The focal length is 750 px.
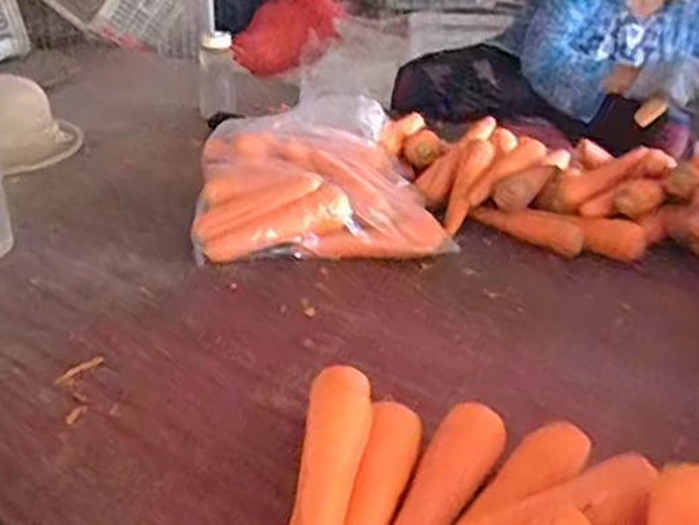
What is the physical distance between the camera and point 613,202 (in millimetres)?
1081

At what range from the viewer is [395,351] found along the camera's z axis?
0.85m

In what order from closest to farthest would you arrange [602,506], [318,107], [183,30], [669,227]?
1. [602,506]
2. [669,227]
3. [318,107]
4. [183,30]

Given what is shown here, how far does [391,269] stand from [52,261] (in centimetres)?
44.4

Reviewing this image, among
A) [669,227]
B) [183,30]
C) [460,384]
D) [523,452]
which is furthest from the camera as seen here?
[183,30]

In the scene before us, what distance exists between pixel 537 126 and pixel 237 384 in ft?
4.01

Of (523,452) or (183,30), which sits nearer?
(523,452)

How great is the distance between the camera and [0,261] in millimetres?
953

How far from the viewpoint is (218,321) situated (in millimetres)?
872

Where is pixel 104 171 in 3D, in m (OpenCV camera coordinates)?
(-0.411, -0.153, 1.250)

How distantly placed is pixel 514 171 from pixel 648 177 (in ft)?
0.61

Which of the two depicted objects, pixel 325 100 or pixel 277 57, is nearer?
pixel 325 100

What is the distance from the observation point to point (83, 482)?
653 mm

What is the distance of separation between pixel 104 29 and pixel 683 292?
1.49 meters

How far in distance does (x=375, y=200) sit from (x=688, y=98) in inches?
26.22

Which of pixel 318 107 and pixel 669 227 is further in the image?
pixel 318 107

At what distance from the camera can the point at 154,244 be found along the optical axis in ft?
3.36

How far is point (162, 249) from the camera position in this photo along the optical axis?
101.0 cm

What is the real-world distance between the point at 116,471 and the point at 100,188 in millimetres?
631

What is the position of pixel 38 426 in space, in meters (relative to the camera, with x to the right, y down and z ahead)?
(-0.296, 0.156, 0.705)

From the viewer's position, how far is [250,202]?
1.01 m

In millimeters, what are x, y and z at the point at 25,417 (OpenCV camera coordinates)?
(-313, 149, 715)

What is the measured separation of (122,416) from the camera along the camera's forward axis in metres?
0.73
